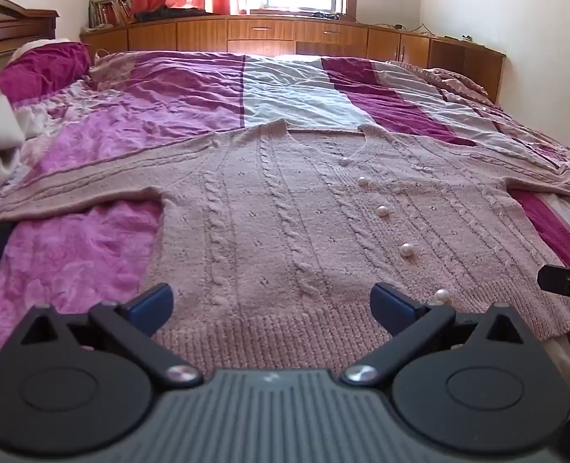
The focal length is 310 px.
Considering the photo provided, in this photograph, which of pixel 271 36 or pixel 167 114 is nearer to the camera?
pixel 167 114

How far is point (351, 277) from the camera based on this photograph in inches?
9.77

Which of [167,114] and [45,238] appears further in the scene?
[167,114]

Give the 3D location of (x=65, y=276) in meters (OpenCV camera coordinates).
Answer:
(-0.194, 0.044, 0.220)

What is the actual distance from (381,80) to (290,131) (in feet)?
2.016

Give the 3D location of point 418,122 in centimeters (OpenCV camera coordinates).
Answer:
(32.2, -25.4, 64.8)

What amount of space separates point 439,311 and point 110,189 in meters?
0.388

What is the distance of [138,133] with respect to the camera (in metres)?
0.551

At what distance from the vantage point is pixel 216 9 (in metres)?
1.972

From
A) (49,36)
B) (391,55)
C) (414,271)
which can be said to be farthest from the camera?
(391,55)

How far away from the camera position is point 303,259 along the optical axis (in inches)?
10.34

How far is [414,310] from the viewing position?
97 mm

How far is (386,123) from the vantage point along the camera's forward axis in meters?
0.631

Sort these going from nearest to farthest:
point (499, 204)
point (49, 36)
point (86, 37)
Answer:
point (499, 204) → point (49, 36) → point (86, 37)

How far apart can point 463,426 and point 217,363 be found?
168mm

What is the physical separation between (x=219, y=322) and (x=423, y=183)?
322mm

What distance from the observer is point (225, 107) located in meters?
0.660

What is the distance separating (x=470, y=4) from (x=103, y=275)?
303.4cm

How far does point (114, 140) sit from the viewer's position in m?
0.510

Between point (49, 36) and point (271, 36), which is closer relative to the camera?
point (49, 36)

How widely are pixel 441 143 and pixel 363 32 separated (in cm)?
220.3

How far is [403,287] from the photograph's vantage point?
0.782 ft

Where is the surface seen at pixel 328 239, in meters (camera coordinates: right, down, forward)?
(0.042, 0.007, 0.292)
